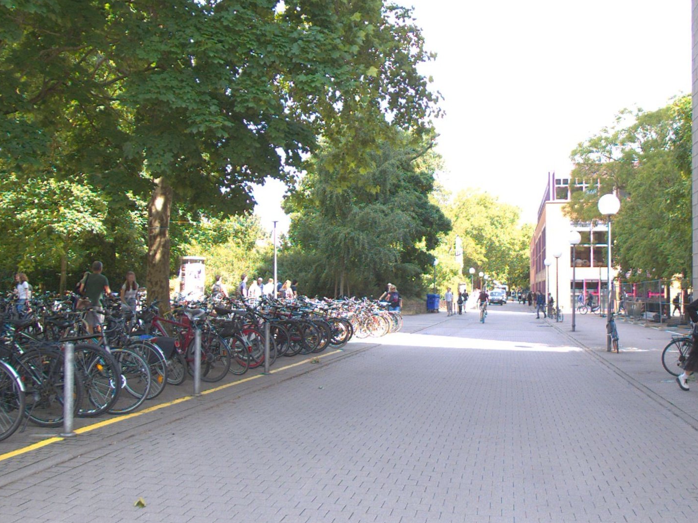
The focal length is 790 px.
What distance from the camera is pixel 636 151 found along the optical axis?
47.8m

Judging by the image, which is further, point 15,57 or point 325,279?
point 325,279

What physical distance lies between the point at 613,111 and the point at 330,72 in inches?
1828

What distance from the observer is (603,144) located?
168ft

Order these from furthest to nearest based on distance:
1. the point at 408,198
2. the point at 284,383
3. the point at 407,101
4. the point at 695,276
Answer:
the point at 408,198 > the point at 407,101 > the point at 695,276 > the point at 284,383

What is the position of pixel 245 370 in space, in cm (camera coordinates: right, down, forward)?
(-177, 178, 1364)

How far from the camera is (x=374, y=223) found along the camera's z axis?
4254 cm

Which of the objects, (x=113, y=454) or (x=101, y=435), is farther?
(x=101, y=435)

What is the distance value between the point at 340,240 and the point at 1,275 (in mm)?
16865

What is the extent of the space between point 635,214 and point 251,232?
2956 centimetres

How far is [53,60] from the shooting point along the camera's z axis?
1015cm

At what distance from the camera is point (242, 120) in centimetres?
1013

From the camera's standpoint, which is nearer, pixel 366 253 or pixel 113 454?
pixel 113 454

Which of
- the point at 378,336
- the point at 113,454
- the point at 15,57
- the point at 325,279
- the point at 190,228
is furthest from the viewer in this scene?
the point at 325,279

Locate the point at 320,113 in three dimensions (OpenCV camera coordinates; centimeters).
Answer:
(-64, -323, 1821)

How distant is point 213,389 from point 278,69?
4.32 m

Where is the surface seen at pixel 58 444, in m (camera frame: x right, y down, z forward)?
(-2.55, 1.54, 7.08)

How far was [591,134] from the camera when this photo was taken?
5175 centimetres

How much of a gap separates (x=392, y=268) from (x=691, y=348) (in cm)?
4116

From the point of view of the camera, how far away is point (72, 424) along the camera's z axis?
7.24 m

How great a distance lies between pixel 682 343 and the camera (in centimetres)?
1361

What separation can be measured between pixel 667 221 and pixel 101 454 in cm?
1853

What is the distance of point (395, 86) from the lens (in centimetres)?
1741
